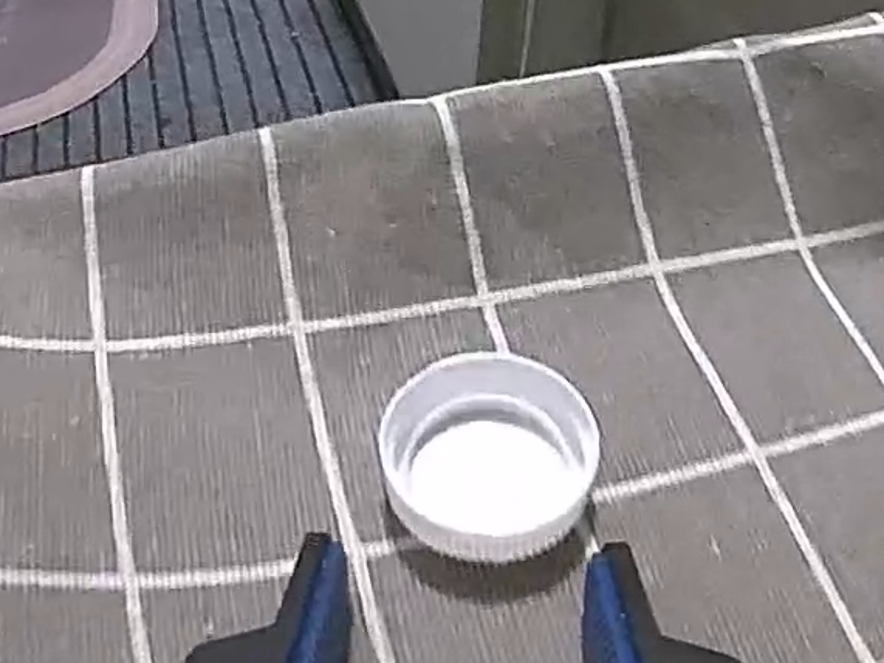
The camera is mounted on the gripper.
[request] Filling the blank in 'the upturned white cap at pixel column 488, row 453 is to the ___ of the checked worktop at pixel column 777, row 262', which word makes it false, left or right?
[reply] right
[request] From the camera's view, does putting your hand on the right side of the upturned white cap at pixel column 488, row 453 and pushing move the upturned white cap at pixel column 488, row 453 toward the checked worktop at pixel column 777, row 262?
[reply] no
